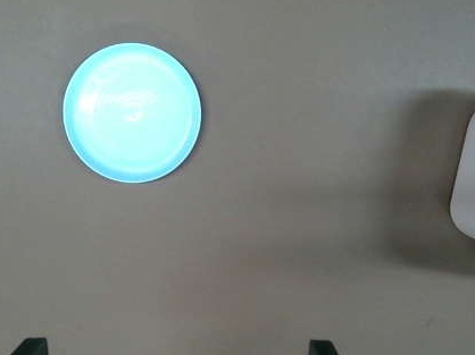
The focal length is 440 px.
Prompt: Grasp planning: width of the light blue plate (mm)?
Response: roughly 185mm

